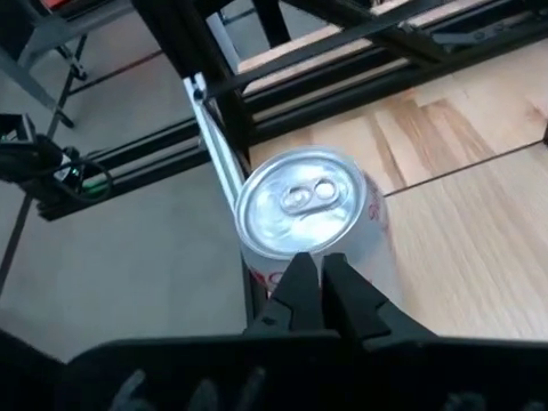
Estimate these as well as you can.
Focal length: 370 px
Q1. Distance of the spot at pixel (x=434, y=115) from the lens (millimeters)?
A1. 360 mm

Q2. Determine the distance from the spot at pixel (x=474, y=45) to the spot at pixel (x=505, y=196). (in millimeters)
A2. 199 mm

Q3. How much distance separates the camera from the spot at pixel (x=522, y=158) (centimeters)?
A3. 25.7 cm

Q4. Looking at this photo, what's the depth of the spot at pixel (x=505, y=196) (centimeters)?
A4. 24.6 cm

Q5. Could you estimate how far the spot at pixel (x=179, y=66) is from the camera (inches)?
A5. 13.3 in

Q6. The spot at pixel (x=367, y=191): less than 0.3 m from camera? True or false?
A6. true

